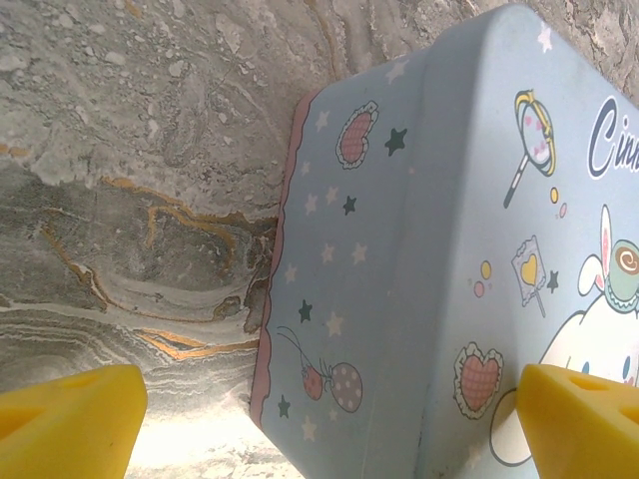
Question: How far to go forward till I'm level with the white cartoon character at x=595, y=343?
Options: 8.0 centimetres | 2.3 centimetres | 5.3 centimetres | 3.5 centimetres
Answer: 2.3 centimetres

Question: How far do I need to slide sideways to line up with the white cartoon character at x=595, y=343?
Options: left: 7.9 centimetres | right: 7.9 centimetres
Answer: right: 7.9 centimetres

